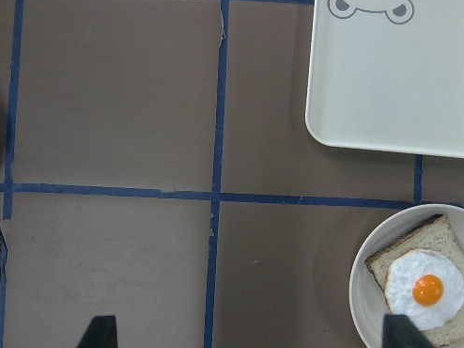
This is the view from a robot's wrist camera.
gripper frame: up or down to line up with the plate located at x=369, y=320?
Down.
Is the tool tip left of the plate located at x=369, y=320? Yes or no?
Yes.
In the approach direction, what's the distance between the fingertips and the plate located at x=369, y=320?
0.328 meters.
